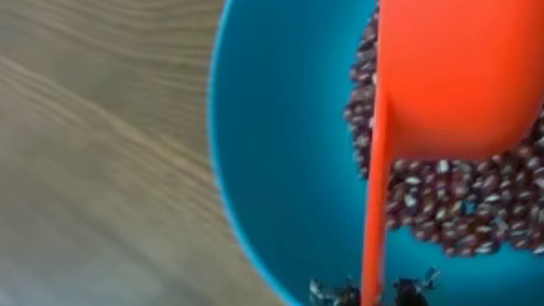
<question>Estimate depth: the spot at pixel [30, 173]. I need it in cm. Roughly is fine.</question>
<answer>Roughly 51 centimeters from the viewpoint.</answer>
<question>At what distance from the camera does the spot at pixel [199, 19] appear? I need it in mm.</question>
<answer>Around 396 millimeters.</answer>
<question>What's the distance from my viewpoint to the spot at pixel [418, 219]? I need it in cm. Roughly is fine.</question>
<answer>Somewhere near 22 centimeters.</answer>
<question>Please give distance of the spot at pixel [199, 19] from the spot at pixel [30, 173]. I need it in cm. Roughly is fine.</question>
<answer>About 20 centimeters.</answer>
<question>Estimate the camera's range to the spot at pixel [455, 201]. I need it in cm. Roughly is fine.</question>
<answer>The depth is 21 centimeters.</answer>
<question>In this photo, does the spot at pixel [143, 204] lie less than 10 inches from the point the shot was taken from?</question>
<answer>No</answer>
